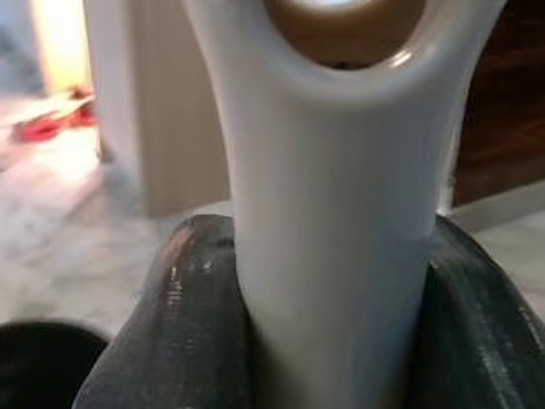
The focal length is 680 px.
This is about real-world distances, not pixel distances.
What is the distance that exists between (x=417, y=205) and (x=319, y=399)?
0.026 meters

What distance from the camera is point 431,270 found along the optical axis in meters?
0.075

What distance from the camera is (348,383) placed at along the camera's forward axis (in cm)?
7.3

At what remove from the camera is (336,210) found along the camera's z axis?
2.41 inches

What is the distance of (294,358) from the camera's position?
7.2cm

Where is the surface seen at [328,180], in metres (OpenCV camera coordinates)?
(0.005, -0.002, 0.061)

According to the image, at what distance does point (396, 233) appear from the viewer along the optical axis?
0.207ft

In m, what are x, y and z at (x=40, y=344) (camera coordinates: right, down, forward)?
(-0.312, 0.189, 0.914)

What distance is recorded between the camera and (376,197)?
61 mm

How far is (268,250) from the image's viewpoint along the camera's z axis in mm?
66

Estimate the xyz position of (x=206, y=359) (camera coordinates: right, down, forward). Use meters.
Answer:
(-0.006, 0.014, 0.061)

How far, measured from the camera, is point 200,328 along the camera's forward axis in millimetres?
65

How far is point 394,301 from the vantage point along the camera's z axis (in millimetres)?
67
